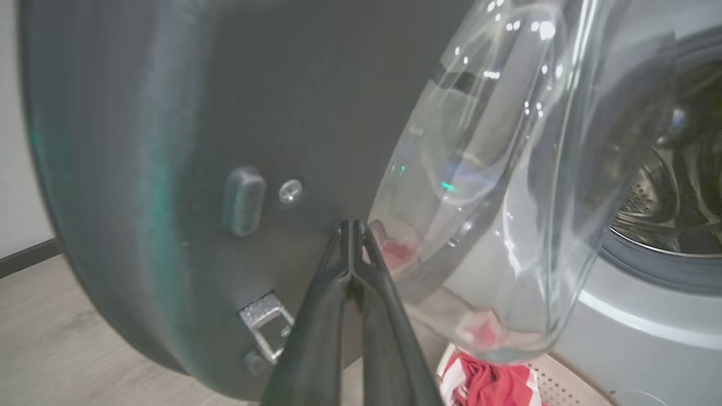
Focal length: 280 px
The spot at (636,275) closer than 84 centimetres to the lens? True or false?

true

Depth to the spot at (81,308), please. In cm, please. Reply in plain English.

The spot at (81,308) appears at a camera distance of 54.7 centimetres.

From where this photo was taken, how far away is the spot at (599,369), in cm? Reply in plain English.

The depth of the spot at (599,369) is 47.9 centimetres.

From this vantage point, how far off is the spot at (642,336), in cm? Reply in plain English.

In camera coordinates, the spot at (642,336) has a depth of 40.8 centimetres.

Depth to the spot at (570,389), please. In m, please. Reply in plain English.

In camera coordinates, the spot at (570,389) has a depth of 0.448 metres.

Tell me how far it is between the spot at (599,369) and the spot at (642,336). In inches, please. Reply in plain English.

The segment joining the spot at (599,369) and the spot at (642,336) has a length of 4.7 inches.

